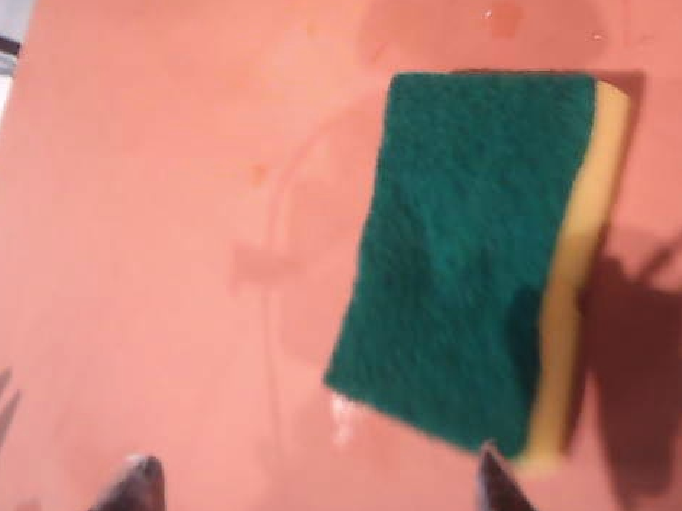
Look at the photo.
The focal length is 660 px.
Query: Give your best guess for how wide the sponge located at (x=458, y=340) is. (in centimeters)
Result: 6.9 centimeters
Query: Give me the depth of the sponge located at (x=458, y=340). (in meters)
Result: 0.183 meters
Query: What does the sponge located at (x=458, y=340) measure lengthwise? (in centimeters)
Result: 10.3 centimeters
